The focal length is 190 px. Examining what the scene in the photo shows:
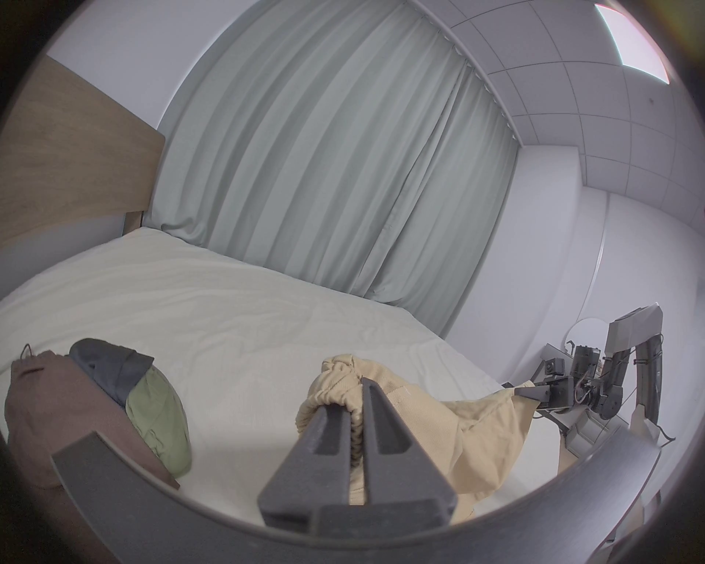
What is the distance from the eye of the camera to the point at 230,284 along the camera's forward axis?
0.662 m

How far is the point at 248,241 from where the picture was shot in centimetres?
98.4

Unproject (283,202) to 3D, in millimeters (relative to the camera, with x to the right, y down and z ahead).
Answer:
(-389, -454, 995)

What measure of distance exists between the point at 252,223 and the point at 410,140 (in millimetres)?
1201

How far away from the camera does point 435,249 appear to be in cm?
156.0

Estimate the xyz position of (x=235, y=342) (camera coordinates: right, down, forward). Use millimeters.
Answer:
(-282, 145, 405)

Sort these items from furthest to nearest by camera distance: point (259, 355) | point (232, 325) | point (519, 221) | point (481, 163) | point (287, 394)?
point (519, 221)
point (481, 163)
point (232, 325)
point (259, 355)
point (287, 394)

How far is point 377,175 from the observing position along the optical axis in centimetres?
116.1

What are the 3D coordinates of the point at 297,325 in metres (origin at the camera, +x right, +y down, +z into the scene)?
(-0.186, 0.148, 0.628)

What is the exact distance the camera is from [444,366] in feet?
2.656

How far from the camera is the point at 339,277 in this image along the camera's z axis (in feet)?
4.455

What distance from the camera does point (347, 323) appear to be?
842 millimetres

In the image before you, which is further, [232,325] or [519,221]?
[519,221]

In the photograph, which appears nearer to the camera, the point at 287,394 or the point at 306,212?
the point at 287,394

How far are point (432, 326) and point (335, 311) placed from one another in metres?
1.429

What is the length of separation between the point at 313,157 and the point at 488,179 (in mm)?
1749

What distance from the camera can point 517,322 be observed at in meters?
1.537

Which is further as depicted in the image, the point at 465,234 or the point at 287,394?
the point at 465,234

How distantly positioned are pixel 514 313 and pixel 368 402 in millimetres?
2258

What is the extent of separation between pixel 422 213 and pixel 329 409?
1538 mm

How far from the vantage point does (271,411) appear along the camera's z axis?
0.290 m

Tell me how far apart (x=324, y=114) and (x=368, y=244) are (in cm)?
87.7

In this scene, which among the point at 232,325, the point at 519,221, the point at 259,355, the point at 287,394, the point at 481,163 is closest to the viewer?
the point at 287,394
